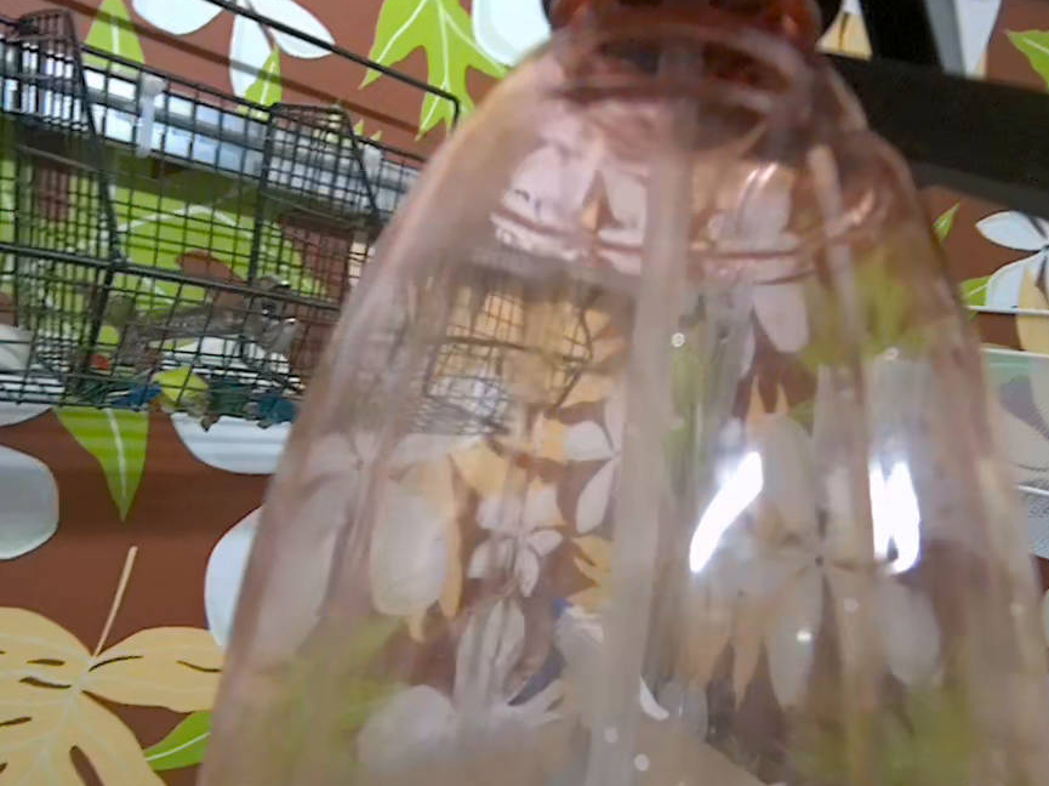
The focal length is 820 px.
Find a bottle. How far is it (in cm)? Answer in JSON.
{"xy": [602, 476], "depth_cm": 5.7}
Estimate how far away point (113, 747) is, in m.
0.50
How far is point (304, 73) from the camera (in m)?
0.46
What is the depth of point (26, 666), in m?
0.45
